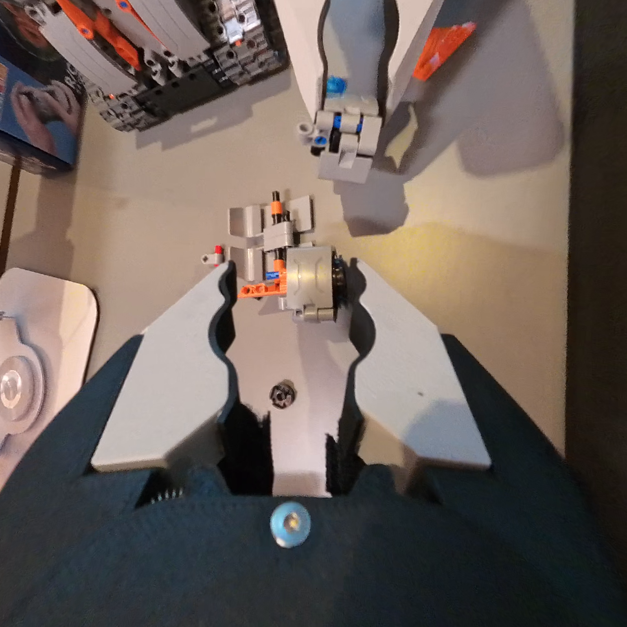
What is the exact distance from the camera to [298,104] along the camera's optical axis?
225 mm

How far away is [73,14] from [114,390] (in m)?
0.231

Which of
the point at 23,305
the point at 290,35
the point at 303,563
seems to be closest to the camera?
the point at 303,563

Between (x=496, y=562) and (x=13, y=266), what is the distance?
46.4 cm

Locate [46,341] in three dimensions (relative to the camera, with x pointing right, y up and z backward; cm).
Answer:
(-25.9, -2.5, -30.0)

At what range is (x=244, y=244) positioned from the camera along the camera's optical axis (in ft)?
0.770

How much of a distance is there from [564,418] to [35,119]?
1.460ft

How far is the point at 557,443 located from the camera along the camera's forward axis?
0.167 m

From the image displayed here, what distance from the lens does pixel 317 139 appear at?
0.147m

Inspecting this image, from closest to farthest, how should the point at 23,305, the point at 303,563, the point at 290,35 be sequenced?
the point at 303,563
the point at 290,35
the point at 23,305

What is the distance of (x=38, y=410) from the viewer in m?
0.291

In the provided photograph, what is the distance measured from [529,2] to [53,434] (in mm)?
283

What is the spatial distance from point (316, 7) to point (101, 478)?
0.169 m

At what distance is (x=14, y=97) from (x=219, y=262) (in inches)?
9.43

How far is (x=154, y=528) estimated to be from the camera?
4.9 centimetres

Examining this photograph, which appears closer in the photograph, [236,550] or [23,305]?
[236,550]

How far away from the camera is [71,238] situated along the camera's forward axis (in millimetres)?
303

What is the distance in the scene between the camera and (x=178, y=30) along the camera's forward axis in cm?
18.1

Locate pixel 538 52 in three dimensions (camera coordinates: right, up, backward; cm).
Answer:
(11.9, 14.1, -17.6)

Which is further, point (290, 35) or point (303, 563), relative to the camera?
point (290, 35)

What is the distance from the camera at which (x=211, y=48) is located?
20.5 cm

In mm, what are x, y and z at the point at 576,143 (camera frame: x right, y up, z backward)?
(125, 83, -162)

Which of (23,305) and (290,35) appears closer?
(290,35)
